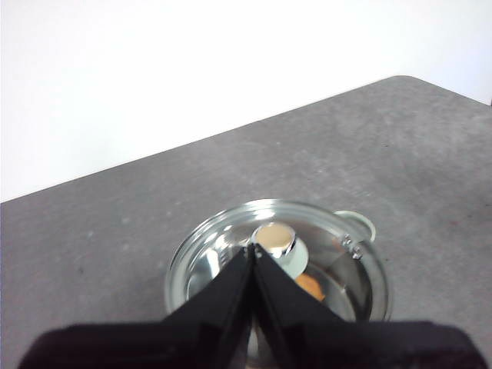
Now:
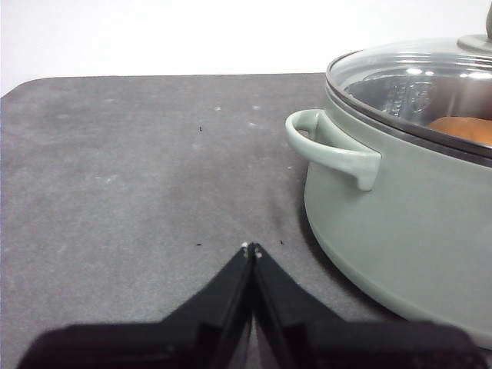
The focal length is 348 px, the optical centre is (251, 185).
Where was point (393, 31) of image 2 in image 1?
[223, 102]
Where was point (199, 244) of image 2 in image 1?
out of view
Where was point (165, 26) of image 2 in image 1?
[7, 157]
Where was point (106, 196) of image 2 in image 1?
out of view
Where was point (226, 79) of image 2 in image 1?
[87, 185]
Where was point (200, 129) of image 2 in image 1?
[78, 272]
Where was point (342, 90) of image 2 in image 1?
hidden
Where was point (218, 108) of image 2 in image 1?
[89, 235]
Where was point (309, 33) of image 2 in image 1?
[152, 123]
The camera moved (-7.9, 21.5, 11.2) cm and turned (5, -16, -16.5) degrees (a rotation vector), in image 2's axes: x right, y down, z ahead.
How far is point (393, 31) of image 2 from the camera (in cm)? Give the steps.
Match in image 1: (223, 102)
Lens distortion: small
With the camera's turn undone = (223, 102) rotated by (-5, 16, 16.5) degrees = (340, 141)
Disparity in y = 141 - 31 = 110 px
Pixels from centre = 141 - 185 = -44 px
Depth = (focal length * move down - pixels from centre * move ahead) / disparity = (348 * 21.5 - (-44) * 11.2) / 110 = (7482 - (-492.8)) / 110 = 7974.8 / 110 = 72.5 cm
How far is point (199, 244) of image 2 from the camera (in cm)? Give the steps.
Match in image 1: out of view, so can't triangulate
Estimated depth: about 31.2 cm
